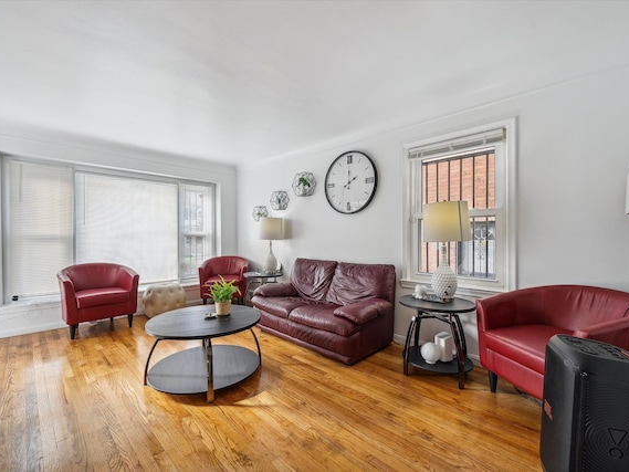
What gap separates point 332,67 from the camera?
2.30 metres

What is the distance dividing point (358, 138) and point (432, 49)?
1.65m

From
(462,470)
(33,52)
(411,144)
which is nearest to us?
(462,470)

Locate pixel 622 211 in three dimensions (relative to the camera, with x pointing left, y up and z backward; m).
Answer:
(-2.18, 0.17, -2.18)

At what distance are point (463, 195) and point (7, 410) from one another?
405 cm

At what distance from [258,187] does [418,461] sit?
14.4 feet

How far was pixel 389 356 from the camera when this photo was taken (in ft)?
9.65

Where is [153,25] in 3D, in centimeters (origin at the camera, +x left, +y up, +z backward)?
(99, 128, -179)

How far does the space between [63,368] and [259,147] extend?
336 centimetres

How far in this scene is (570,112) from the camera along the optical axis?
7.77 ft

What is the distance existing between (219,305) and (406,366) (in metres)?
1.67

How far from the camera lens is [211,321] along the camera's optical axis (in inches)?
96.3

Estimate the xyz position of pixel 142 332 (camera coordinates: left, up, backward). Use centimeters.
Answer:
(215, -120, -365)

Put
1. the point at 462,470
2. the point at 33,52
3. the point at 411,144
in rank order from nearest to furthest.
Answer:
the point at 462,470 < the point at 33,52 < the point at 411,144

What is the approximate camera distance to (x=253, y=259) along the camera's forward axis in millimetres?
5244

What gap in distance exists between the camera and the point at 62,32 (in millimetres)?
1835

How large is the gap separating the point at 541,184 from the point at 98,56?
3.52 m

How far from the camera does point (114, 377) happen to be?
2.47 metres

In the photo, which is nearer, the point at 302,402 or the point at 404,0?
the point at 404,0

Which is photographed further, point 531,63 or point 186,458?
point 531,63

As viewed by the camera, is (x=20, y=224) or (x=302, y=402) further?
(x=20, y=224)

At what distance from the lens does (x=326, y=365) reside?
2746 mm

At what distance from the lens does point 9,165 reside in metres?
3.51
